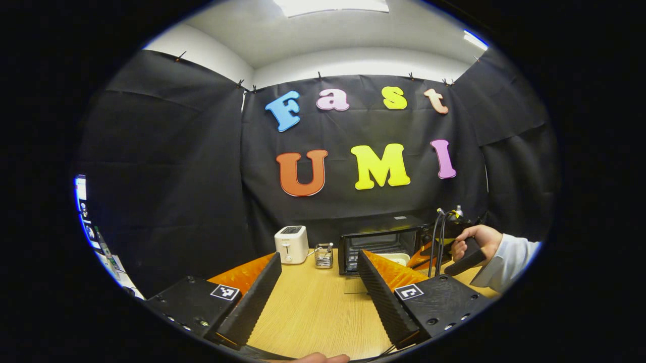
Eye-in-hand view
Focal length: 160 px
dist the point at (446,107) to the point at (384,212)? Measure in cm. Leave out the unit.
100.9
How far is the point at (446,107) from me, looking through this camera? Measure in cm. Leave out the unit.
78.9
Is the separation between the point at (291,203) and the camera under 60 cm? Reply YES or NO.
NO
